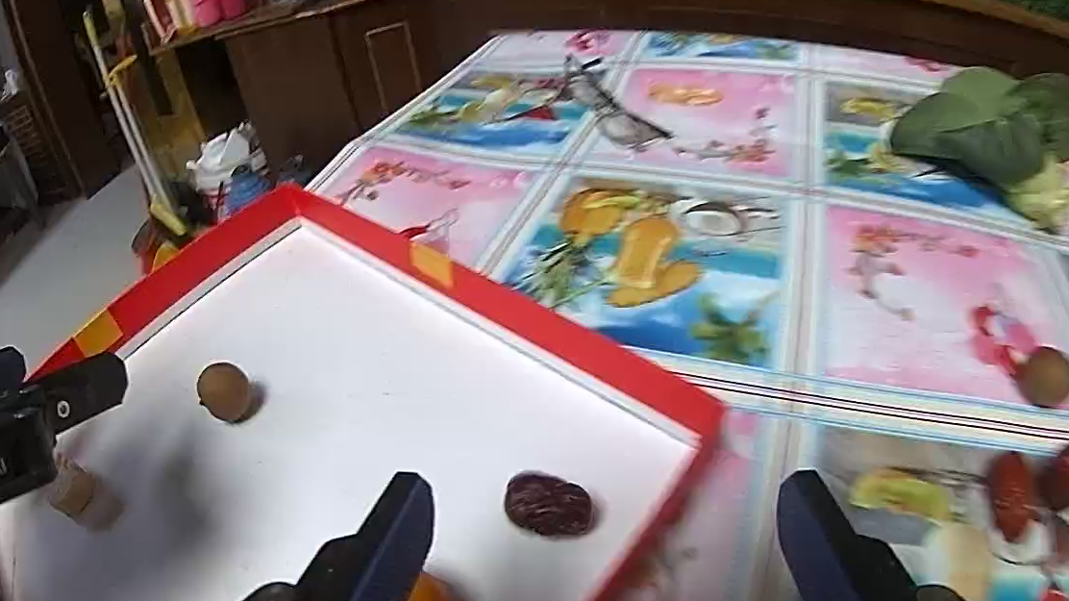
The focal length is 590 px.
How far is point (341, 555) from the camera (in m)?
0.082
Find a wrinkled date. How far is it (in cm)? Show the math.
Location: (550, 502)
Edge pixels: (505, 494), (598, 521)
Apparent span = √((598 − 505)² + (521 − 494)²) = 97 px
Physical span ≈ 2.7 cm
Depth = focal length × physical span / apparent span = 590 × 2.7 / 97 = 16.4 cm
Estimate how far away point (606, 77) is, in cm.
40.9
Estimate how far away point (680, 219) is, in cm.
28.6
